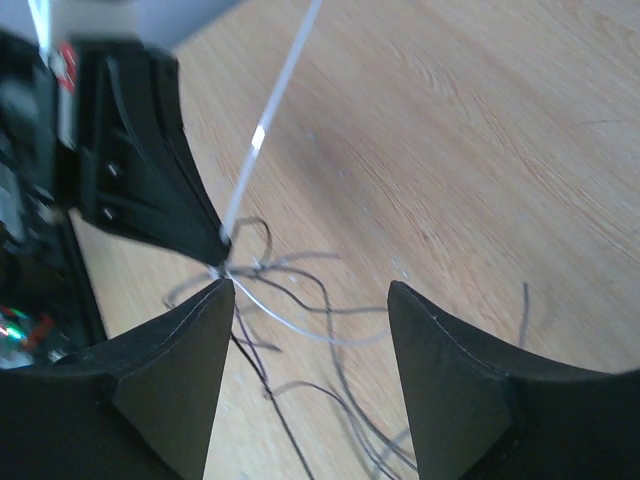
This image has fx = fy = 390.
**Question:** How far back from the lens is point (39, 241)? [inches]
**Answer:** 19.4 inches

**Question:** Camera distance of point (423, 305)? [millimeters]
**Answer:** 115 millimeters

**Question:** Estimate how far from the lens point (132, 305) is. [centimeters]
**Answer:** 43.8 centimeters

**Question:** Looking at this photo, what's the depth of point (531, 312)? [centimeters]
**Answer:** 32.4 centimeters

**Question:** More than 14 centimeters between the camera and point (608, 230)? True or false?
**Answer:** true

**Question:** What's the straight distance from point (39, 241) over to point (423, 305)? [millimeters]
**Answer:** 543 millimeters

